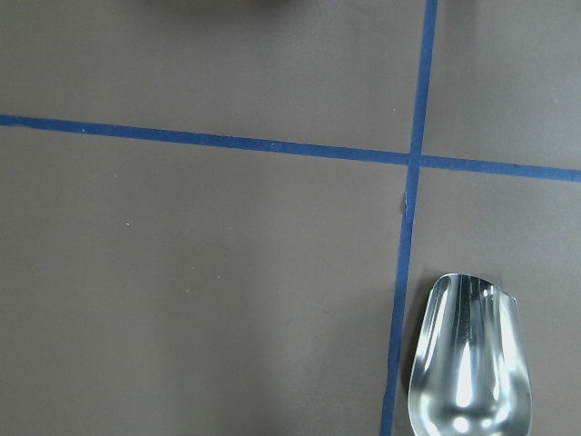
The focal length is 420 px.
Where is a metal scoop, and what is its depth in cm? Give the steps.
Location: (468, 383)
Edges: (416, 355), (524, 355)
Size in the image = 524 - 416 = 108 px
True size ≈ 8.9 cm
Distance = focal length * true size / size in the image = 420 * 8.9 / 108 = 34.6 cm
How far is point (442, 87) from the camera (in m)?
0.36
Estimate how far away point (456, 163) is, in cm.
35.7
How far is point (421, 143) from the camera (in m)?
0.36
